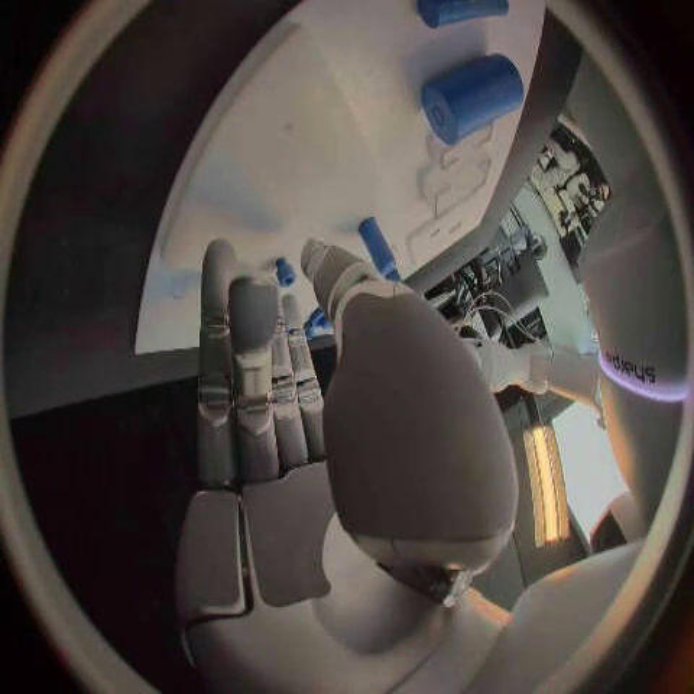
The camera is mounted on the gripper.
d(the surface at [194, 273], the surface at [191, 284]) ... 1.1 centimetres.
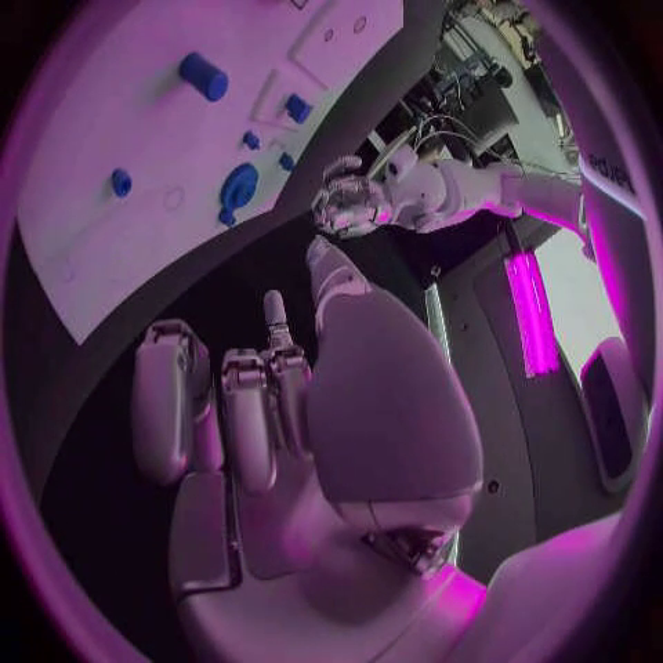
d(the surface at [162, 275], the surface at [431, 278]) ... 315.4 centimetres.
